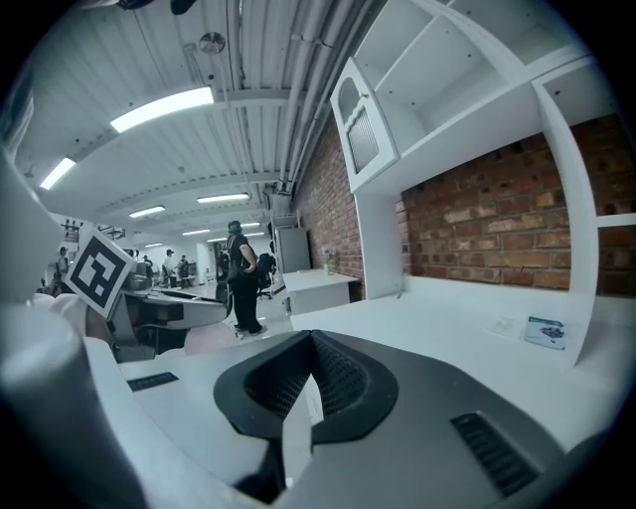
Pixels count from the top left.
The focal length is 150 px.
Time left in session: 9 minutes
### Can you tell me which is farther away, the white table near <427, 319> or the spot at <327, 299>? Reply in plain English.
Ranking the white table near <427, 319> and the spot at <327, 299> by depth, the farther comes out as the spot at <327, 299>.

### Farther one, the spot at <314, 178> or the spot at <195, 238>? Reply in plain English.
Depth comparison of the spot at <314, 178> and the spot at <195, 238>: the farther is the spot at <195, 238>.

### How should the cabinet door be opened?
Gently, by its edge

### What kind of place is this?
A large indoor workspace

### Say whether the spot at <416, 314> is located less than 70 centimetres from the camera that shot this.
yes

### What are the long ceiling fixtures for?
Lighting the room

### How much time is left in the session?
There are 9 minutes left in the session.

